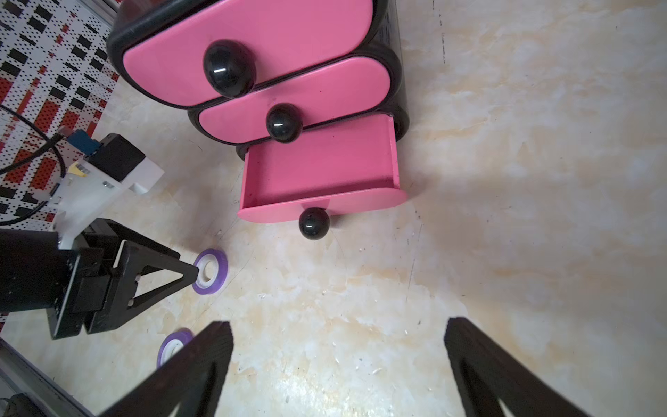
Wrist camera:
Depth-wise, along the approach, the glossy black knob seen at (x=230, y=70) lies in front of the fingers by 10.0cm.
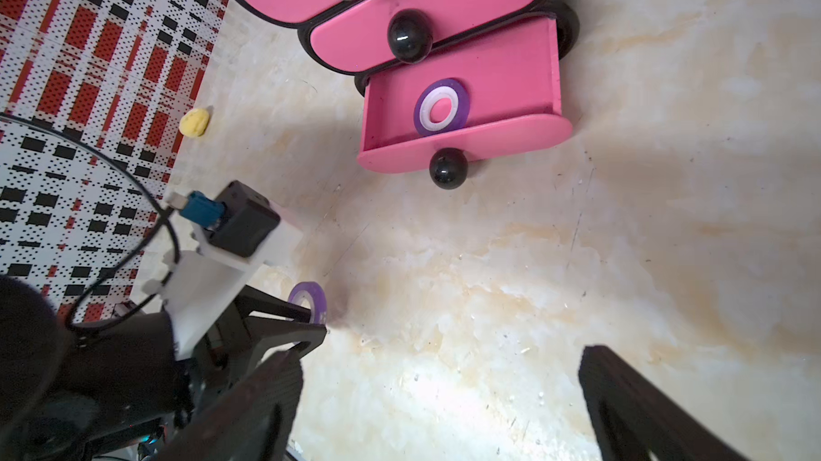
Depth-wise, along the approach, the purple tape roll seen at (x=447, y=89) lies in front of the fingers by 22.3cm.
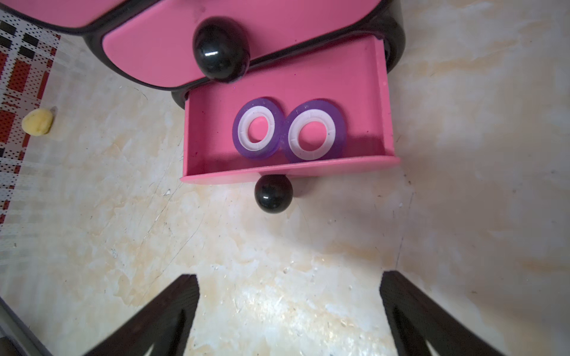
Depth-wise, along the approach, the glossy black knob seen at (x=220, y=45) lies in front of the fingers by 6.3cm.
